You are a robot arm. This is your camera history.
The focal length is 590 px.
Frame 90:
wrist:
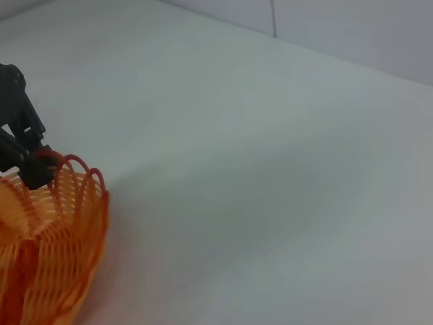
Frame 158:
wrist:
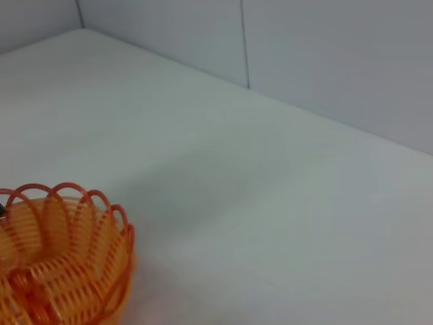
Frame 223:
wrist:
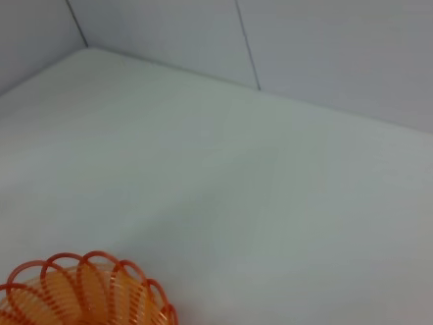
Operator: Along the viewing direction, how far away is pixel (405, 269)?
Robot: about 0.375 metres
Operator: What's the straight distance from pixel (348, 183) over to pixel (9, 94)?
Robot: about 0.561 metres
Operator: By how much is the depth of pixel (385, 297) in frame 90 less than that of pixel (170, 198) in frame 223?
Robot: 0.195 metres
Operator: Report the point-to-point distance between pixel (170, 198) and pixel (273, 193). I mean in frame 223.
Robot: about 0.093 metres
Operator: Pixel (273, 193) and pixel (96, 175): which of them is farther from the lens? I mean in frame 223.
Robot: pixel (96, 175)
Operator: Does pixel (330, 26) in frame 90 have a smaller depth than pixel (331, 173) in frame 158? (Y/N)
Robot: N
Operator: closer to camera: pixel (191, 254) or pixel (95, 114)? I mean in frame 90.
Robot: pixel (191, 254)
